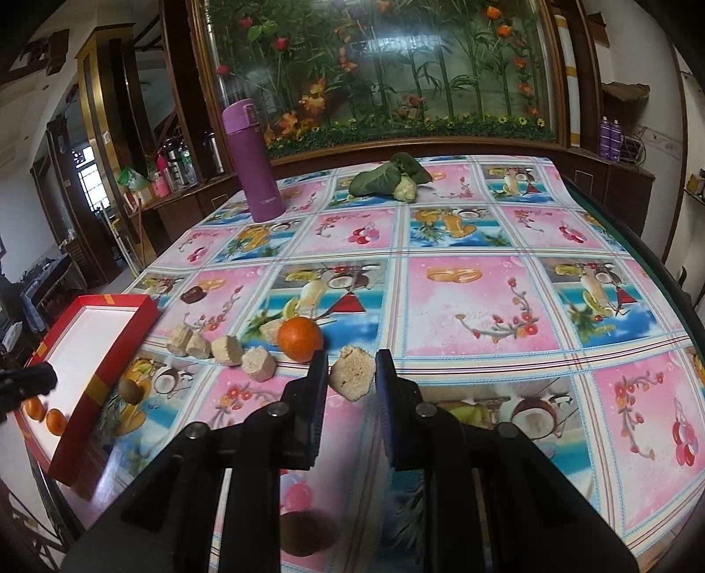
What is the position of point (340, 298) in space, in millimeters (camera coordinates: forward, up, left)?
(253, -7, 8)

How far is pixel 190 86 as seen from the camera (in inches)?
44.12

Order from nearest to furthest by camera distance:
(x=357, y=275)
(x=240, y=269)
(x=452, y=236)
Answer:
(x=357, y=275)
(x=452, y=236)
(x=240, y=269)

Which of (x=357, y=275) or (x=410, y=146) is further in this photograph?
(x=410, y=146)

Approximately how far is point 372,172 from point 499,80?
1.14m

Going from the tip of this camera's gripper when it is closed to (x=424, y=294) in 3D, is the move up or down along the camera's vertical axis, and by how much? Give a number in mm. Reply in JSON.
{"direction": "up", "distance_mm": 33}

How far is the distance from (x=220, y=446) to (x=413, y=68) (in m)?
1.44

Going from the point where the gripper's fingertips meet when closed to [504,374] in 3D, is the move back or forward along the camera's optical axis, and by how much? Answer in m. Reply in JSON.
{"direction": "forward", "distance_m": 0.026}

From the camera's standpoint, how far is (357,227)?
1.216ft

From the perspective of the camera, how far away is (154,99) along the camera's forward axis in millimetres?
2974

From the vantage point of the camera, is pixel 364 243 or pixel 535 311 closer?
pixel 535 311

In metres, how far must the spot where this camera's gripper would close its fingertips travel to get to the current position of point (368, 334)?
0.08

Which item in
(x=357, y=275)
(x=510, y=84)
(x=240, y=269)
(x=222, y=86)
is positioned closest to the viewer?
(x=357, y=275)

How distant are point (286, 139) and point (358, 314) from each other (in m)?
1.35

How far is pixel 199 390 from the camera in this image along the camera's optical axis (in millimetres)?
189

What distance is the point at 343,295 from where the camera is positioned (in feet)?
0.84

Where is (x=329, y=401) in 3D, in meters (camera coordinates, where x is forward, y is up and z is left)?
(0.168, -0.073, 0.013)

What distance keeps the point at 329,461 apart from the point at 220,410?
0.09 meters

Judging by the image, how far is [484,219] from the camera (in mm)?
334

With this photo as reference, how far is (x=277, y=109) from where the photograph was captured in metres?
1.16

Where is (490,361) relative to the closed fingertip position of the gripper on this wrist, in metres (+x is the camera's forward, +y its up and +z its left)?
(0.038, -0.013, -0.098)

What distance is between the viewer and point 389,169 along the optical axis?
0.41 m

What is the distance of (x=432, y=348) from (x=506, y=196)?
355 millimetres

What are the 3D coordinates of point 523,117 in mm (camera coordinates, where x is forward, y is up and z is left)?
(916, 849, -851)

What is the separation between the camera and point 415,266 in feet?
0.89

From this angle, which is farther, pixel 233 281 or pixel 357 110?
pixel 357 110

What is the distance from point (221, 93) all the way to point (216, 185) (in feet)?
1.88
